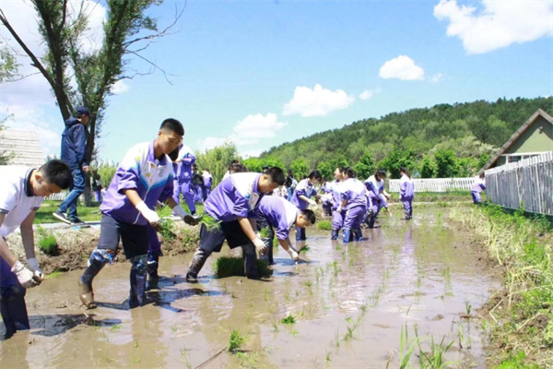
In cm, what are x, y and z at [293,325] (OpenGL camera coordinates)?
(16, -135, -479)

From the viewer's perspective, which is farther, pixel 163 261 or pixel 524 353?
pixel 163 261

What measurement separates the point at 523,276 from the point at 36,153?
97.8 ft

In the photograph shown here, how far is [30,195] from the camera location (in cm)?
415

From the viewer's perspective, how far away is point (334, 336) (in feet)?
14.5

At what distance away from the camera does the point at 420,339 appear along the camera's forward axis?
4.29 meters

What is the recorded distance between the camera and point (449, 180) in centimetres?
4553

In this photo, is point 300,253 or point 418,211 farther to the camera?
point 418,211

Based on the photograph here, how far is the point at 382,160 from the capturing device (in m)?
60.9

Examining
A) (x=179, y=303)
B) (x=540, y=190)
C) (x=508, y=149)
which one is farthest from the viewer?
(x=508, y=149)

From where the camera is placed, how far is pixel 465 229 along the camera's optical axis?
1370cm

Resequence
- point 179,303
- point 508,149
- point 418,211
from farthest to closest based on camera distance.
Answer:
point 508,149
point 418,211
point 179,303

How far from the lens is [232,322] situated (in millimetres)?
4969

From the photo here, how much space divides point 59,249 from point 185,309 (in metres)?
3.75

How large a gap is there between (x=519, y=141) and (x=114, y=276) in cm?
3383

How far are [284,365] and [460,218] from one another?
13637mm

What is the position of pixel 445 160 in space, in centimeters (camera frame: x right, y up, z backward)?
(1743, 252, -5153)

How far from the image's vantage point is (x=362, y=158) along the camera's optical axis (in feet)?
206

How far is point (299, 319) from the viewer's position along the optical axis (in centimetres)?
500

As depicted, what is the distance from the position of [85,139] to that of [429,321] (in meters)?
6.25

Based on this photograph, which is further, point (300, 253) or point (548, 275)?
point (300, 253)

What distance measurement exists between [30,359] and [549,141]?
119ft

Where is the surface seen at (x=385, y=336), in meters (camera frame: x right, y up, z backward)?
(0.96, -1.34, -4.41)
